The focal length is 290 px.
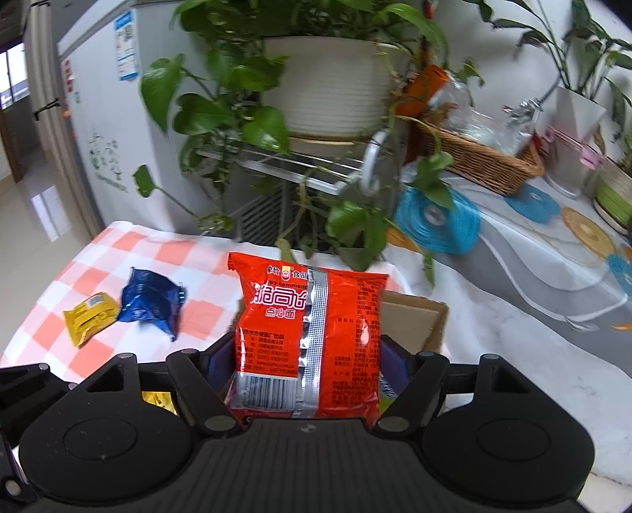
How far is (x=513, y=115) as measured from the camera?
0.342 metres

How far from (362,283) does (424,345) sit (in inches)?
7.73

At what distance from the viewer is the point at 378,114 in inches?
12.40

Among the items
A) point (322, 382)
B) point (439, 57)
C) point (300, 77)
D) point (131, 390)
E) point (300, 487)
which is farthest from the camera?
point (439, 57)

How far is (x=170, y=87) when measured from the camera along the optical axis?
23.3 centimetres

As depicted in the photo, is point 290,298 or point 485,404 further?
point 290,298

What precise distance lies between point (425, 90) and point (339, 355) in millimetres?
361

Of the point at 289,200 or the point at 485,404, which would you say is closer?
the point at 485,404

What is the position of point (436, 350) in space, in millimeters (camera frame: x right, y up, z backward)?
(122, -76, -252)

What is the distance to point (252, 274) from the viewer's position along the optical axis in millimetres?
134

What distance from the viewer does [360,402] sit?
110mm

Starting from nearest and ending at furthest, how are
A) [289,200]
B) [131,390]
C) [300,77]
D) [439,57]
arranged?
[131,390]
[300,77]
[439,57]
[289,200]

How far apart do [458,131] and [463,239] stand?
0.144 meters

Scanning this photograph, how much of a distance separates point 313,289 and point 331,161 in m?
0.246

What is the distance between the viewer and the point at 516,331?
0.338 meters

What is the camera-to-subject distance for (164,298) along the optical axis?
1.065 ft

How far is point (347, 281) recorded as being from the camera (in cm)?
13.3

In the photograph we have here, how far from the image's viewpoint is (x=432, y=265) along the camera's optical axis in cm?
37.3

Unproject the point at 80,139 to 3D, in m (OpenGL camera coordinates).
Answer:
(-0.604, 0.350, -0.552)

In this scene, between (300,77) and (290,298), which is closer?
(290,298)

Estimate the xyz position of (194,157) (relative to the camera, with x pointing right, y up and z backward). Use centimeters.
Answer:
(-16.4, 16.4, -38.6)

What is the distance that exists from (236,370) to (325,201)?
0.255m

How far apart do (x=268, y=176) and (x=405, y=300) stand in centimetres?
21.4
